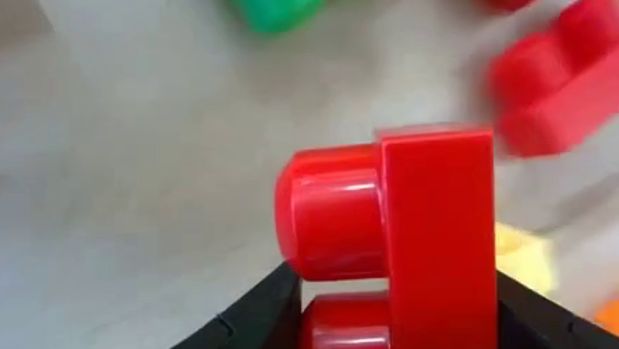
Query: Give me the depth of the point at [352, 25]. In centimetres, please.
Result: 16.8 centimeters
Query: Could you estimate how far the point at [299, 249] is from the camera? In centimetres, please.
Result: 8.4 centimeters
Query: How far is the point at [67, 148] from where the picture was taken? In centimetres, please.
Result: 15.5 centimeters
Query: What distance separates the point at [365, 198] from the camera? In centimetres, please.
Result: 8.1 centimeters
